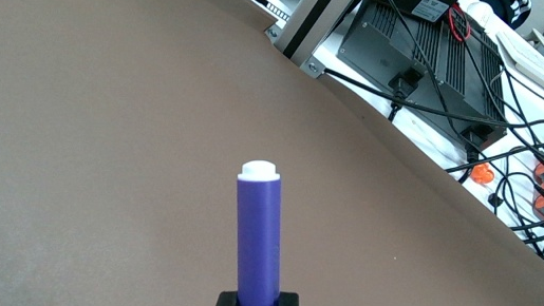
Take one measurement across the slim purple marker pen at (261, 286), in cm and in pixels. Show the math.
Actual size ≈ 1.5 cm
Edges: (237, 286), (279, 286)
Size in the image = 279 − 237 = 42 px
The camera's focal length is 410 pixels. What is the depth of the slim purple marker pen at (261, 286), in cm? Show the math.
Depth = focal length × actual size ÷ size in the image = 410 × 1.5 ÷ 42 = 14.6 cm
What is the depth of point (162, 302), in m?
0.25
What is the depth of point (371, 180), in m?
0.41
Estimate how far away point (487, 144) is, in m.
0.53
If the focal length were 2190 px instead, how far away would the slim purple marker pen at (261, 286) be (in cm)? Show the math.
Depth = focal length × actual size ÷ size in the image = 2190 × 1.5 ÷ 42 = 78.2 cm
